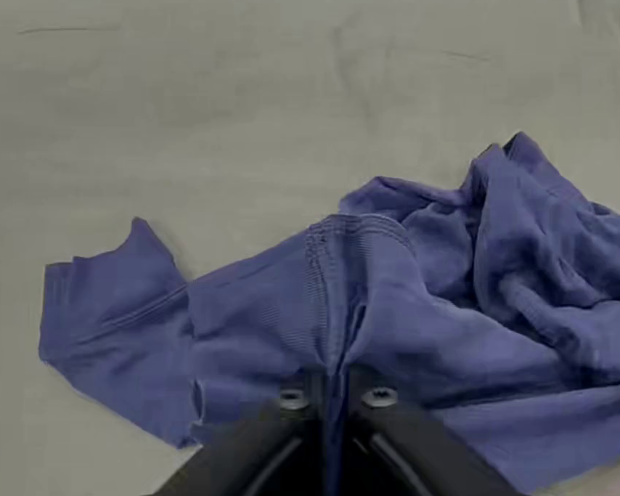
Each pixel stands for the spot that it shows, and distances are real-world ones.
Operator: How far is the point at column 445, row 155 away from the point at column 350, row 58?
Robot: They're about 14.9 centimeters apart.
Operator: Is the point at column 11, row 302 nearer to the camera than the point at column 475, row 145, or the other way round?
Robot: The point at column 11, row 302 is closer to the camera.
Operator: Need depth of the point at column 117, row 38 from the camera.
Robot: I'd estimate 36.8 centimeters.
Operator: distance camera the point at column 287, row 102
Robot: 32.6 centimeters.
